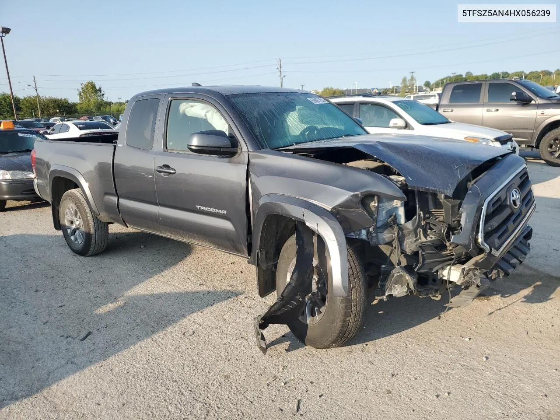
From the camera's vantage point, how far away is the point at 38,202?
32.6ft

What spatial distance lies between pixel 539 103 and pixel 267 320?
10.1 m

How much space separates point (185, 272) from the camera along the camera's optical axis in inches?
199

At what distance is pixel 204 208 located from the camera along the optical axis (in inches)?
159

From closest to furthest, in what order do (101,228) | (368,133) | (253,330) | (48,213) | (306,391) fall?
1. (306,391)
2. (253,330)
3. (368,133)
4. (101,228)
5. (48,213)

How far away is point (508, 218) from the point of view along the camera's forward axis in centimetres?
334

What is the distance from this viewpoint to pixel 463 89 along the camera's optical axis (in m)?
11.6

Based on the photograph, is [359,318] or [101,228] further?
[101,228]

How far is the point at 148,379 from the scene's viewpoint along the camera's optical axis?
122 inches

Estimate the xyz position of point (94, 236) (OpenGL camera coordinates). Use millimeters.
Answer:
(-2236, -314, -5547)

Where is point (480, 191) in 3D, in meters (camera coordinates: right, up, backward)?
(1.33, 0.12, -3.04)

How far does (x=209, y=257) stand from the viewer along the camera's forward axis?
549cm

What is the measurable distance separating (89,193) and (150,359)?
104 inches

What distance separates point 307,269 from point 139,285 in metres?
2.32

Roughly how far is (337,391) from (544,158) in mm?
10191

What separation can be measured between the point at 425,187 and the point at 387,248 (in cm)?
50

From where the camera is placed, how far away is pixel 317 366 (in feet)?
10.4

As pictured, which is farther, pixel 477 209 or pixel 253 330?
pixel 253 330

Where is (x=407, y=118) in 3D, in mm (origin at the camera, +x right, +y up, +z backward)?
(2388, 1702, -8578)

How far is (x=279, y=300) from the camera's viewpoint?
3.26 m

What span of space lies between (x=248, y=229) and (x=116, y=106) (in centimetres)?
6713

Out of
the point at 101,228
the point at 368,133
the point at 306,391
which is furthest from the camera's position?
the point at 101,228
